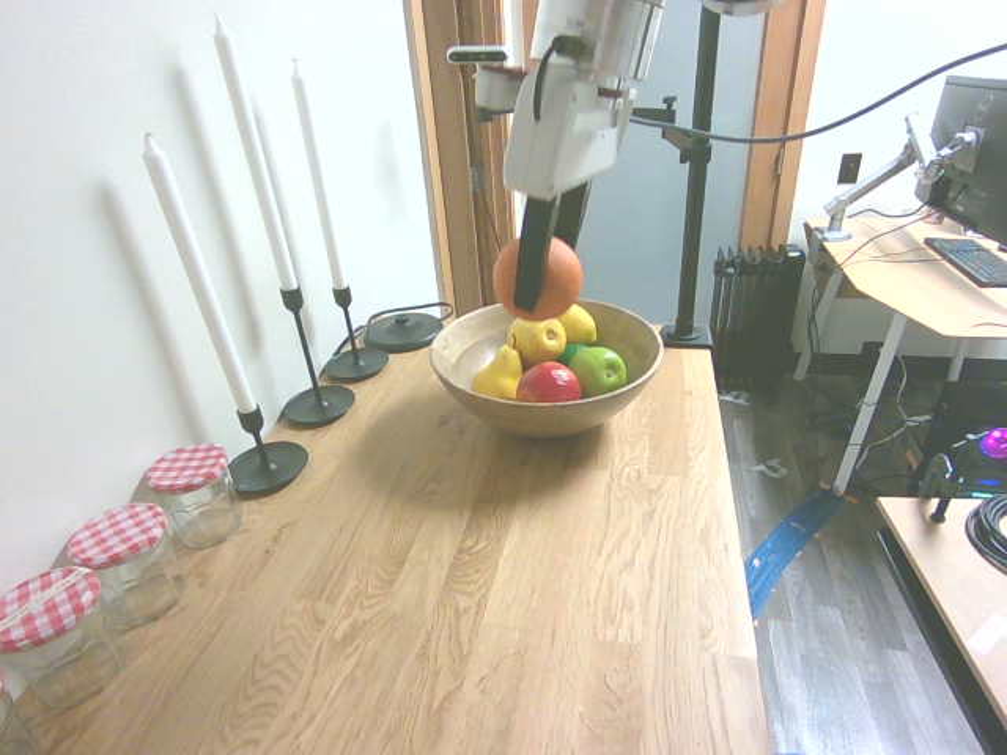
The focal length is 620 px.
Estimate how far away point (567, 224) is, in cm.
54.9
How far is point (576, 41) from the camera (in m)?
0.420
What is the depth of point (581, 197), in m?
0.535
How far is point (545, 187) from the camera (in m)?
0.415
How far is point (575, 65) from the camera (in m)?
0.427
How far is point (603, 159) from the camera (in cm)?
52.9
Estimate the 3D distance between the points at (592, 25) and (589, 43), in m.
0.010
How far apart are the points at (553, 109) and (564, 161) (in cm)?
3.9
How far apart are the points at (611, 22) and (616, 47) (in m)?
0.016
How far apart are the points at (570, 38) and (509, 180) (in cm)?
10.4
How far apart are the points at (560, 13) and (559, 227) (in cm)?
17.4
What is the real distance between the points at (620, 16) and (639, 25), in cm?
1.7
